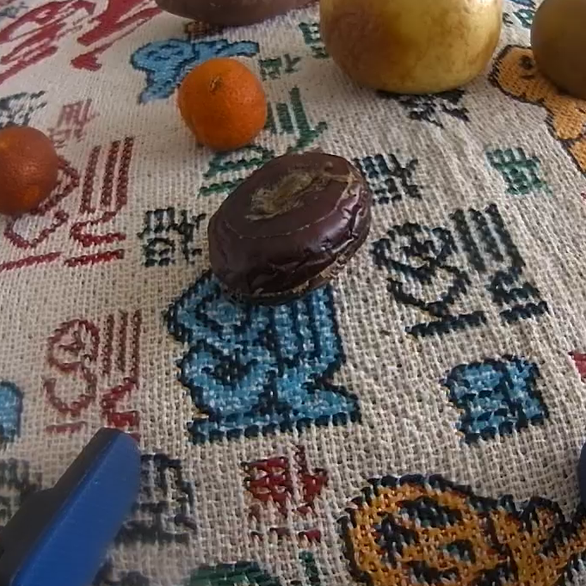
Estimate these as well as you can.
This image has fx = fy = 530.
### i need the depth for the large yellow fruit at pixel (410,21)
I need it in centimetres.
15.4 centimetres.

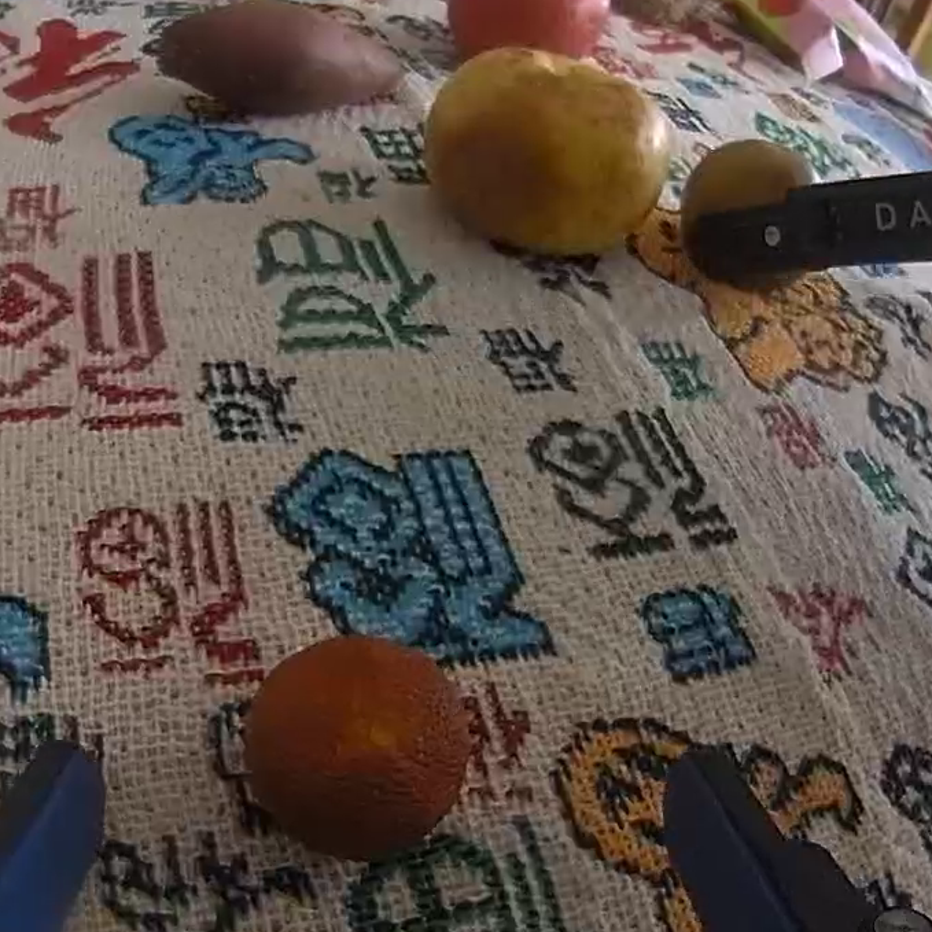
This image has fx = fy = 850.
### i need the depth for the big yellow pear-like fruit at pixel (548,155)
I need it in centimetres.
19.2 centimetres.

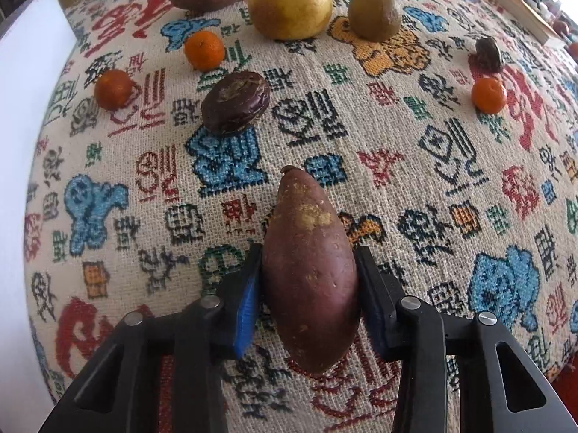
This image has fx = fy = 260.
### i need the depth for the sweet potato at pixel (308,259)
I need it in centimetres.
9.3 centimetres.

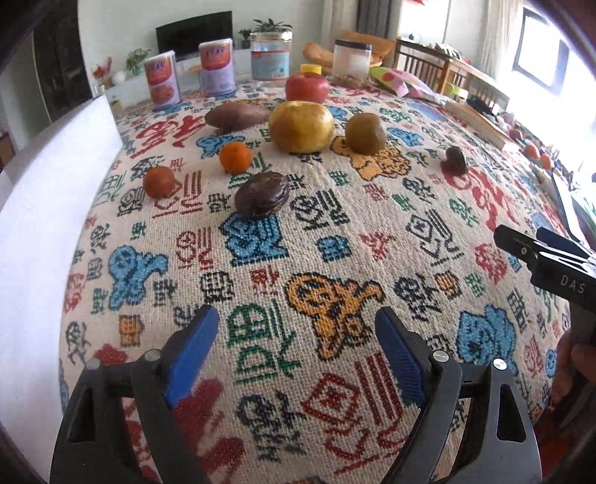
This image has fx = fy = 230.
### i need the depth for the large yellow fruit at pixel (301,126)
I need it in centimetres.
19.1 centimetres.

